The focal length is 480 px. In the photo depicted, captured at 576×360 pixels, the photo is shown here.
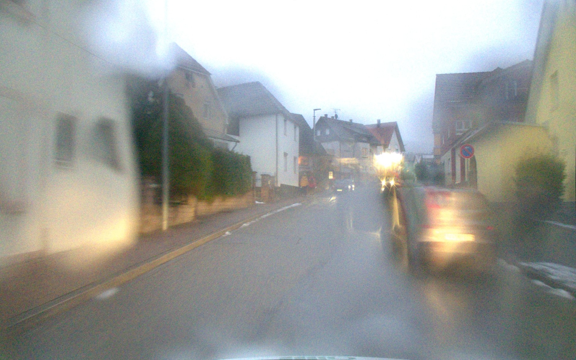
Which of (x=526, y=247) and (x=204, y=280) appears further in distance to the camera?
(x=526, y=247)

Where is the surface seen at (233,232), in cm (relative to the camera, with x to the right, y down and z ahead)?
(-169, 152, 1387)

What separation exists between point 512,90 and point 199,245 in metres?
37.0

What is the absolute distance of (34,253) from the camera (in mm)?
8128

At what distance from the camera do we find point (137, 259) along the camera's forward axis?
8.38 meters

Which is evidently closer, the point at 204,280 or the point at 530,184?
the point at 204,280

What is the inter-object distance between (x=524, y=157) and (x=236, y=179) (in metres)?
12.2

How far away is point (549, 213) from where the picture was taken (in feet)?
55.6

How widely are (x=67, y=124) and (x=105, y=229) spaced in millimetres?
2254

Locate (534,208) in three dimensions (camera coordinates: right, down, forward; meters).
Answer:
(8.39, 1.05, 16.80)

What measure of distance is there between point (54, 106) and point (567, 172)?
1692 centimetres

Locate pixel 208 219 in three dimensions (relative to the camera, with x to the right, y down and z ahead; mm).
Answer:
(-2786, 1337, 16117)

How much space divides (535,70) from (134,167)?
17010 millimetres

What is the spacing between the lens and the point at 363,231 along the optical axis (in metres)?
15.5

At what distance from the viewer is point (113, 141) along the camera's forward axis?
10.7 metres

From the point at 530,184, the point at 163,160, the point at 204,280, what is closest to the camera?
the point at 204,280

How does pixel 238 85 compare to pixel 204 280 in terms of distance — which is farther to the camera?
pixel 238 85

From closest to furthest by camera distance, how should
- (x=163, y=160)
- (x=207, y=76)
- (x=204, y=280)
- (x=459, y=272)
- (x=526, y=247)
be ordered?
(x=204, y=280), (x=459, y=272), (x=526, y=247), (x=163, y=160), (x=207, y=76)

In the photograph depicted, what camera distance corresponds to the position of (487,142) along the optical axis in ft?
75.1

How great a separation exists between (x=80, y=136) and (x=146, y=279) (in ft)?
11.8

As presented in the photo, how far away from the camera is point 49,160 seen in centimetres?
841

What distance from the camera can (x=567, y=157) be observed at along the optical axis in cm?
1784

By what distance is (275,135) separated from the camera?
113 feet
